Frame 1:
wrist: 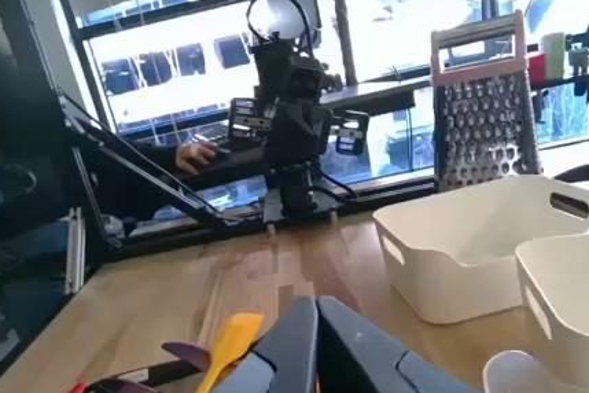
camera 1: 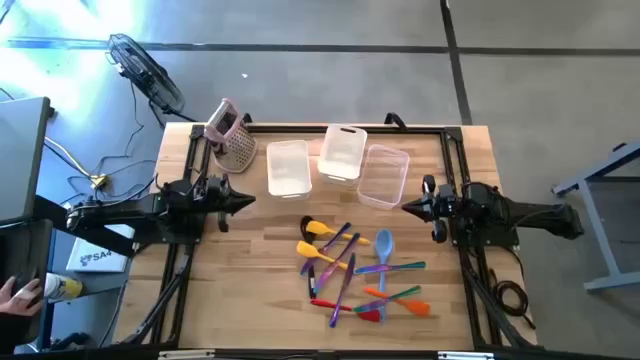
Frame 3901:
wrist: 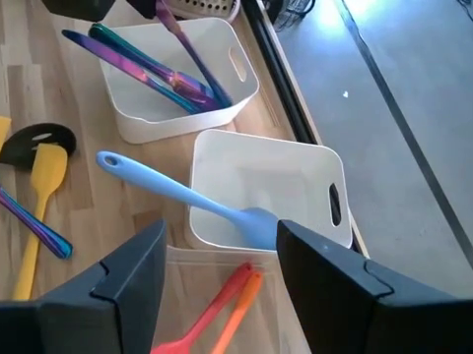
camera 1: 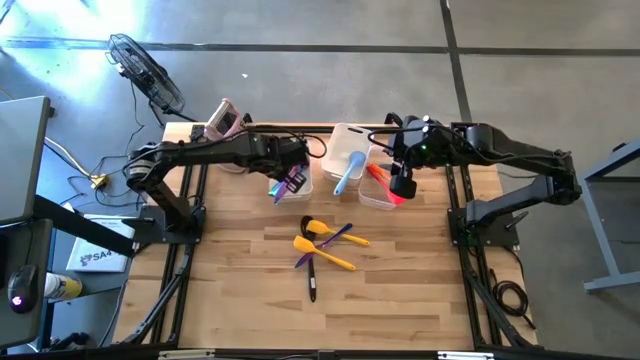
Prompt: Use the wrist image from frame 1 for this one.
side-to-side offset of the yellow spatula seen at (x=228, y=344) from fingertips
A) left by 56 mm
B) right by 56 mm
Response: A)

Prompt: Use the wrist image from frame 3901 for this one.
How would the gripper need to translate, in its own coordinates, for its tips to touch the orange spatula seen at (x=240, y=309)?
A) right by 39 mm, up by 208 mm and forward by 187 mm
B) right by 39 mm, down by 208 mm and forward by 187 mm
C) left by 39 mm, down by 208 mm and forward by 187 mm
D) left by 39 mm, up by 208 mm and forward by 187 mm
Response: B)

